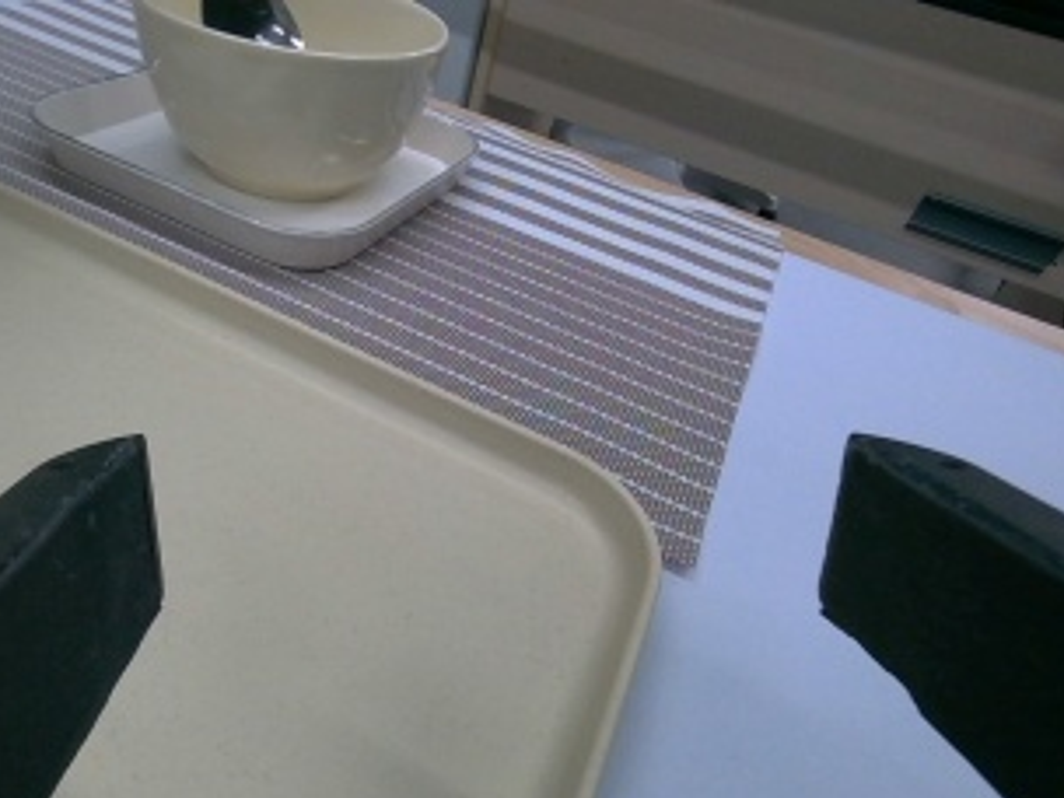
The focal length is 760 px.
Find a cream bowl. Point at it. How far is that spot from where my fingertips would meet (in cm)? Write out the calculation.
Where the fingertips would meet: pixel (485, 463), depth ≈ 11.2 cm
Cream bowl: pixel (288, 117), depth ≈ 26.4 cm
Ahead = object depth - fingertip depth = 26.4 - 11.2 = 15.2 cm
Right of the fingertips ≈ -5.6 cm
Down from the fingertips ≈ -11.2 cm
Straight-line distance = √(ahead² + right² + down²) = √(15.2² + (-5.6)² + (-11.2)²) = 19.7 cm
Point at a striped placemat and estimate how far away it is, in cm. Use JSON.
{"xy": [565, 292], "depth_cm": 30.0}
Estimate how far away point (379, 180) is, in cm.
33.7
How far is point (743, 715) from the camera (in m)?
0.169
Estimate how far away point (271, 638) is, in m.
0.159
